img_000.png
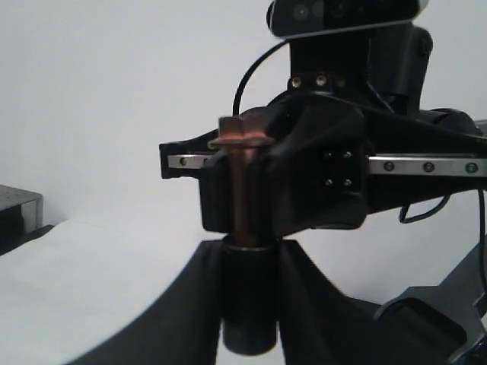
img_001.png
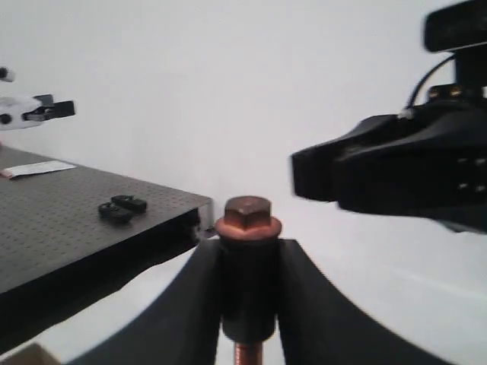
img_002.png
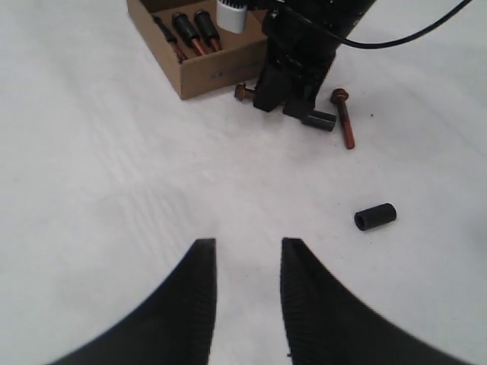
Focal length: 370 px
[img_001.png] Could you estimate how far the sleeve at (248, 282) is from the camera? 104 millimeters
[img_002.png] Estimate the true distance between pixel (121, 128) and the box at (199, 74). 92 millimeters
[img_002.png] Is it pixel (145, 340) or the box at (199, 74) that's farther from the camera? the box at (199, 74)
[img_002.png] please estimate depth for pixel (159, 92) 398 millimeters
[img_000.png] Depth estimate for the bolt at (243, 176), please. 109 millimeters
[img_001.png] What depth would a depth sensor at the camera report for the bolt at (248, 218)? 105 millimeters
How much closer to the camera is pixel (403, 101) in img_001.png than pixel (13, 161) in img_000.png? 177 millimeters
